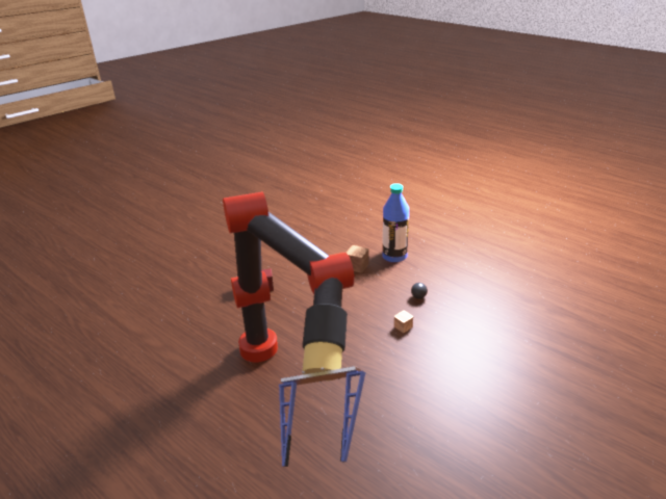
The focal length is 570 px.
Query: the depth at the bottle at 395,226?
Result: 4.7 feet from the camera.
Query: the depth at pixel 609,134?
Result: 7.4 feet from the camera.
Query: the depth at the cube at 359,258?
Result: 4.7 feet from the camera.
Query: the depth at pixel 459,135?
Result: 7.5 feet from the camera.
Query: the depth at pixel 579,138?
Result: 7.3 feet from the camera.
